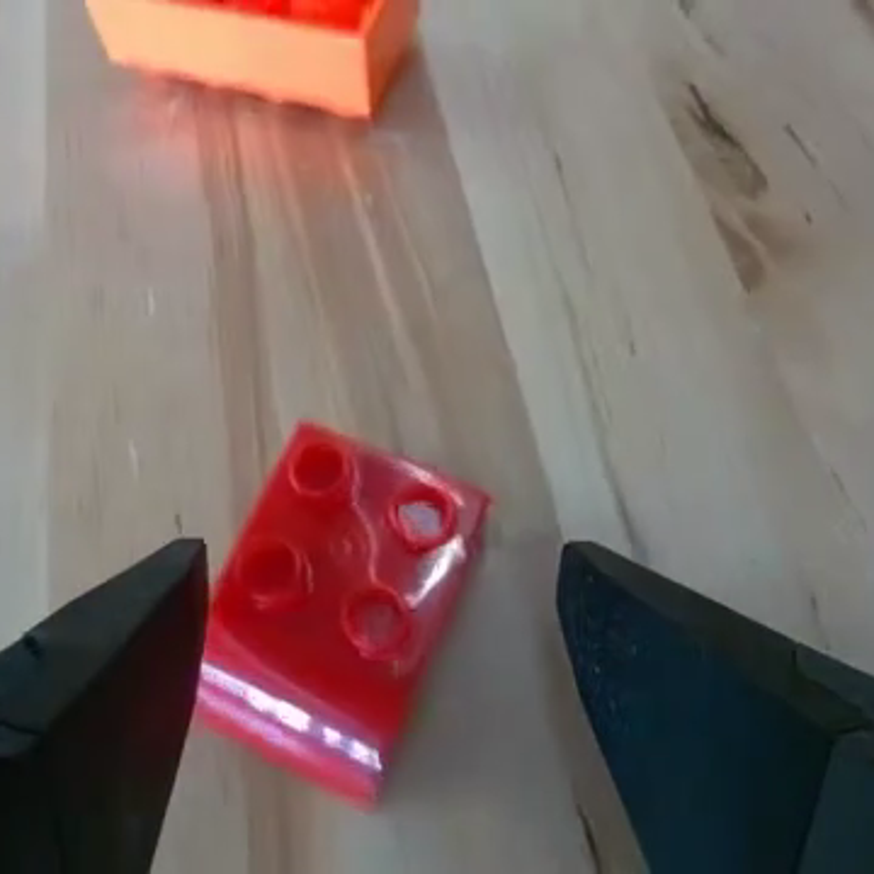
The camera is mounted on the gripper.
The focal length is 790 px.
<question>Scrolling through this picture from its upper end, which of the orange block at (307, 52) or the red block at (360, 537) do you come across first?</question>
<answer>the orange block</answer>
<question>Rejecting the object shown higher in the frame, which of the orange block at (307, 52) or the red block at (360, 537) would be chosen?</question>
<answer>the red block</answer>
